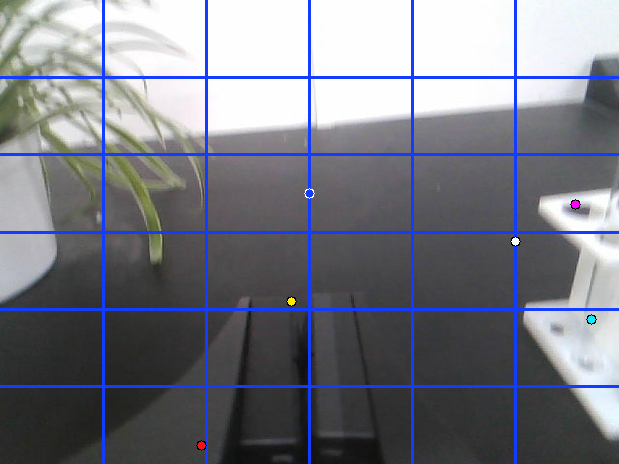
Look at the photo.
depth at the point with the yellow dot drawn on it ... 38.8 centimeters.
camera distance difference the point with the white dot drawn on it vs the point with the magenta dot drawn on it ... 13.5 centimeters.
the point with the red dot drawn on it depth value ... 6.5 centimeters.
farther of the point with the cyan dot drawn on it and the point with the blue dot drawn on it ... The point with the blue dot drawn on it.
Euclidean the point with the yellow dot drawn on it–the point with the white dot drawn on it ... 21.6 centimeters.
